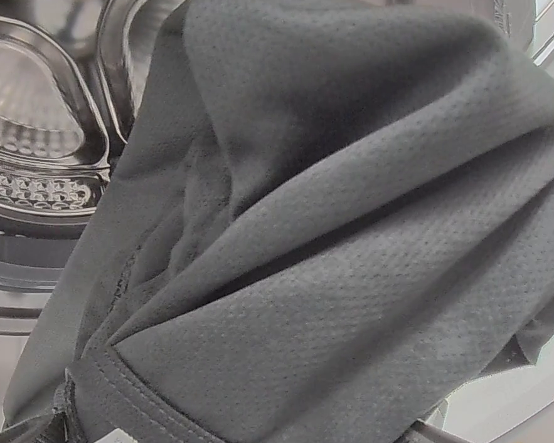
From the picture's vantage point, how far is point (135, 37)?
1.245 feet

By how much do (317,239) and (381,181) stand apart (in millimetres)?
16

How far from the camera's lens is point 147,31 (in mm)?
384

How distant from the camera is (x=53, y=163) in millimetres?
425

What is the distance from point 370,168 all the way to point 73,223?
0.293 metres

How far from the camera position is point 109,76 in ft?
1.298

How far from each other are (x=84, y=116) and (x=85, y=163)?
86 millimetres

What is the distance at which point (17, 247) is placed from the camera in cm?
21.4

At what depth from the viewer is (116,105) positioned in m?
0.433

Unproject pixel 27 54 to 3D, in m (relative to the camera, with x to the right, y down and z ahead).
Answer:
(-0.303, -0.224, 0.314)

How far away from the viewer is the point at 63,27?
0.318 meters

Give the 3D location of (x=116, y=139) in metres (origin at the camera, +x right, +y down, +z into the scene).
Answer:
(-0.248, -0.136, 0.469)

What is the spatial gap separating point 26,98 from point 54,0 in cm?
13.9

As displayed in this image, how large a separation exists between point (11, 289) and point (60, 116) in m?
0.301

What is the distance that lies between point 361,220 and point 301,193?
0.044 feet

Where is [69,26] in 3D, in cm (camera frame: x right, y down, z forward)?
(-24.3, -25.3, 32.0)

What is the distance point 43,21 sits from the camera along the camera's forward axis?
299 mm

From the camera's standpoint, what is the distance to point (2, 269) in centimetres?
19.1
